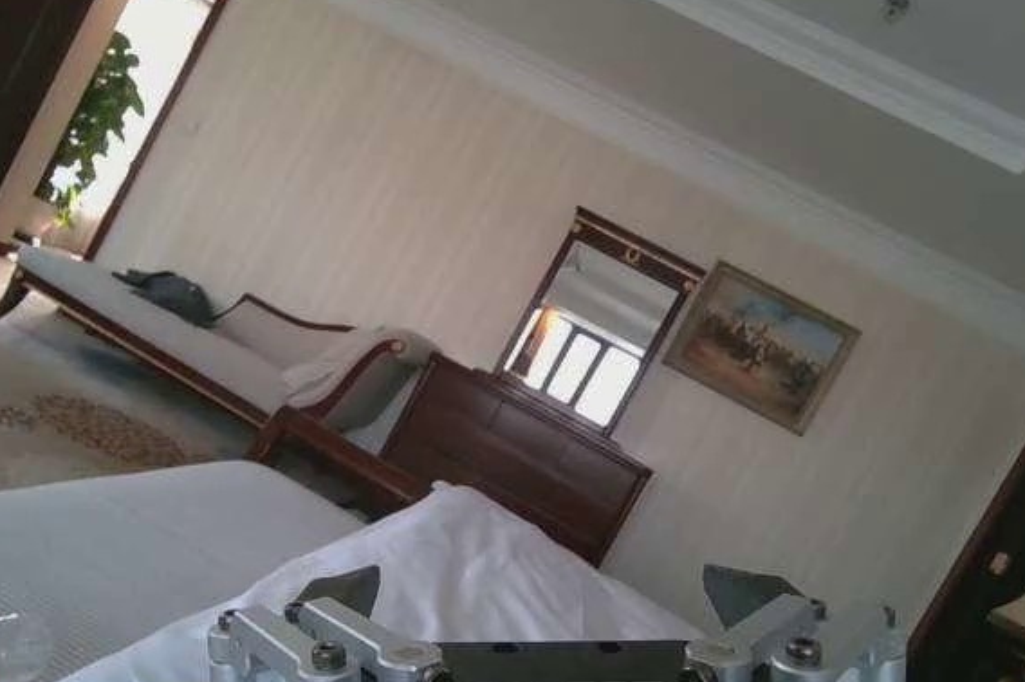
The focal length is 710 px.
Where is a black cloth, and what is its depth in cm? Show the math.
Location: (166, 289)
Endpoints: (130, 270), (211, 312)
Size in pixels = sqrt((211 - 130)**2 + (312 - 270)**2) = 91 px
True size ~ 45.4 cm
Depth = focal length * true size / size in pixels = 710 * 45.4 / 91 = 354.2 cm
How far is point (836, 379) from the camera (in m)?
3.608
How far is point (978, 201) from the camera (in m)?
2.910
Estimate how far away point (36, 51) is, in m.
4.008
